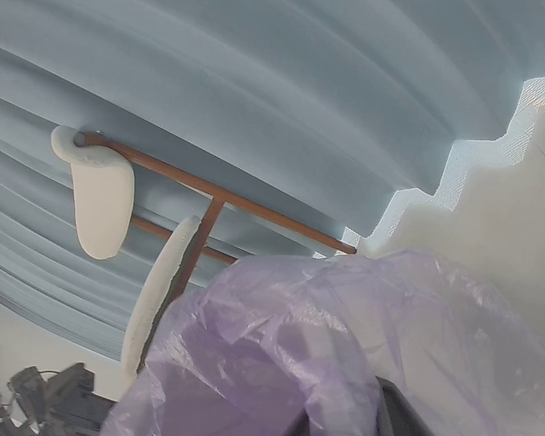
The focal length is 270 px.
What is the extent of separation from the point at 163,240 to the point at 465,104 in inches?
37.34

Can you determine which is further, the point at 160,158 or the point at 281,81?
the point at 160,158

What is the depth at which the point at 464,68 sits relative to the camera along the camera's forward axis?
320 mm

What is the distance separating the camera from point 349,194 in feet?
2.018

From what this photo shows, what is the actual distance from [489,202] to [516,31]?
0.313 meters

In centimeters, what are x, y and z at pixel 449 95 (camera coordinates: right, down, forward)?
(28.2, -22.2, 37.2)

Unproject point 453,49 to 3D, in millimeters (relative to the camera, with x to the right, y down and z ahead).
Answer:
(248, -268, 312)

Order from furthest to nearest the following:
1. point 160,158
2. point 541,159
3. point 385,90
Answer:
point 160,158, point 385,90, point 541,159

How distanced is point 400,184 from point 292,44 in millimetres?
381

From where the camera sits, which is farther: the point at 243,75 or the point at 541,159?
the point at 243,75

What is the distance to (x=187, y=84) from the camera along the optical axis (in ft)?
1.745

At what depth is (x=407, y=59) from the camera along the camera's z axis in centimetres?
36.9

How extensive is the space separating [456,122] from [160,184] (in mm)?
764

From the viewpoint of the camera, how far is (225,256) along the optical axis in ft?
3.039

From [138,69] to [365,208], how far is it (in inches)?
22.85

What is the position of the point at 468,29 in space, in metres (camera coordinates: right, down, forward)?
(0.283, -0.322, 0.312)

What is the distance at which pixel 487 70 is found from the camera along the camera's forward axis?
0.327m

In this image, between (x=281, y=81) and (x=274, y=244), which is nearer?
(x=281, y=81)

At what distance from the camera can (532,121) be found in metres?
0.333

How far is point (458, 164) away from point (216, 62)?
1.707 ft

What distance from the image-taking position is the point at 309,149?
23.03 inches

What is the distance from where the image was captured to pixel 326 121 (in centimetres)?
46.2

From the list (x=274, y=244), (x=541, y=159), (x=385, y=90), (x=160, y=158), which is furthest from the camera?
(x=274, y=244)
